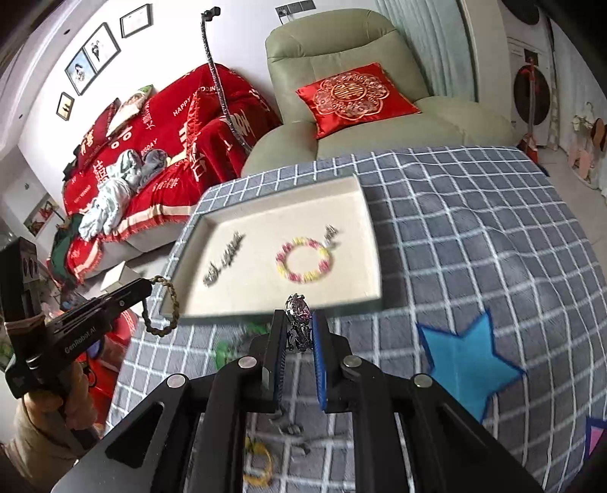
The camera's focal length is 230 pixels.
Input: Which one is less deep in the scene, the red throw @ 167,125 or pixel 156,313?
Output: Pixel 156,313
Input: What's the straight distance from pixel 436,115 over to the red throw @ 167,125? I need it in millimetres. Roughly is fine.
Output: About 1588 millimetres
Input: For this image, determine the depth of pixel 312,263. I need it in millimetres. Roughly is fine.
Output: About 289 millimetres
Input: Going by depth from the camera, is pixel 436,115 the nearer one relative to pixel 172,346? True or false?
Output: False
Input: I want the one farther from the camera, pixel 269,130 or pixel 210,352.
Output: Pixel 269,130
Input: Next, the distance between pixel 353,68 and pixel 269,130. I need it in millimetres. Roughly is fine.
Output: About 649 millimetres
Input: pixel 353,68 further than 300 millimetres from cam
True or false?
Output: True
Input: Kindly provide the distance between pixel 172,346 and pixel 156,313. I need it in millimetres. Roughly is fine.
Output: About 86 millimetres
